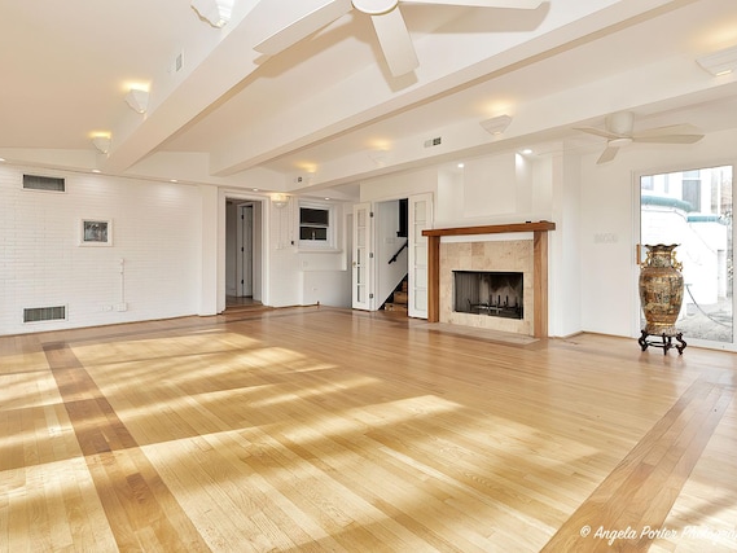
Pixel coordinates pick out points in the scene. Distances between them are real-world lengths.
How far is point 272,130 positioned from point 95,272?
153 inches

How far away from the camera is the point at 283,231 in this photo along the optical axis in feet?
30.6

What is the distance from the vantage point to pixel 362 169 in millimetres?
7273

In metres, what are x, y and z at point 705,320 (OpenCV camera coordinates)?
(4.33, 0.57, 5.64)

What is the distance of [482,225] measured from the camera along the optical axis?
6797mm

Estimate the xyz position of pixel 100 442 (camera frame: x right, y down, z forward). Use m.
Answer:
(-1.62, 1.00, 2.53)

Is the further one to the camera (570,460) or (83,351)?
(83,351)

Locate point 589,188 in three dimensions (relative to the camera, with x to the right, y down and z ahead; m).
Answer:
(3.26, -1.30, 6.40)

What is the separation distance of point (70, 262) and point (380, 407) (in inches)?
236

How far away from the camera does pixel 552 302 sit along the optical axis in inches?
242

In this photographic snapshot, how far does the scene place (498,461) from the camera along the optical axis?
2.34 metres

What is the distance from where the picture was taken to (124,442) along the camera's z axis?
8.31 feet

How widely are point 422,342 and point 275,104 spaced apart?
351 centimetres

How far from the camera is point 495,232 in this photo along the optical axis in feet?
21.7

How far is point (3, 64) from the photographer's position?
128 inches

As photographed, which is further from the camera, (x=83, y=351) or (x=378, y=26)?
(x=83, y=351)

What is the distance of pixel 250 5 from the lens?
95.8 inches

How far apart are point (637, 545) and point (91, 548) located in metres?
2.09

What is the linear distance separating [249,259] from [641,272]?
8562 mm

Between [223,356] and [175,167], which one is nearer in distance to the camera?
[223,356]

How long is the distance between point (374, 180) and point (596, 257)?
14.0 ft

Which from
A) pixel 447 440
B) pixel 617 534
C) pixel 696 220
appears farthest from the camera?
pixel 696 220

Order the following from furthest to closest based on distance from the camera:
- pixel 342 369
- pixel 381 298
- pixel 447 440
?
pixel 381 298
pixel 342 369
pixel 447 440
